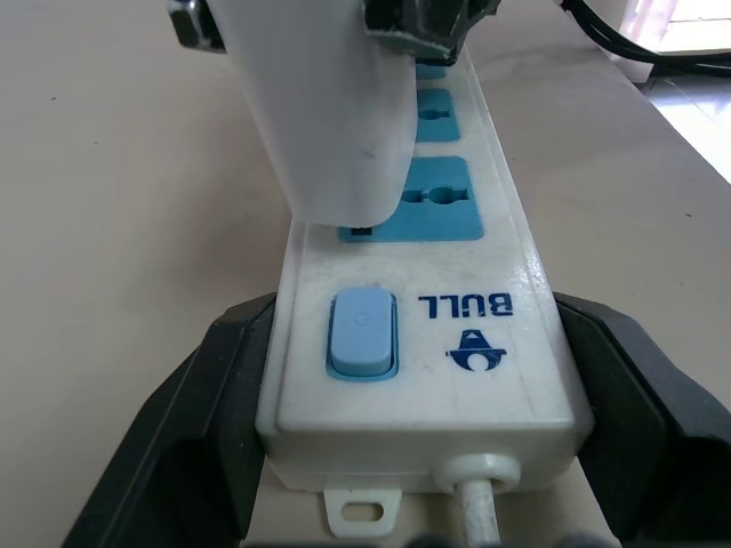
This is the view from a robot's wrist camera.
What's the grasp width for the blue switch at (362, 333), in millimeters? Something like 13 millimeters.
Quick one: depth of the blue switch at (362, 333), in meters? Around 0.082 meters.
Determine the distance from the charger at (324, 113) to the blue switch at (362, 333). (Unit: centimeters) Around 3.8 centimeters, point to point.
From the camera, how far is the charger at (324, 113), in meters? I'd say 0.069 meters.
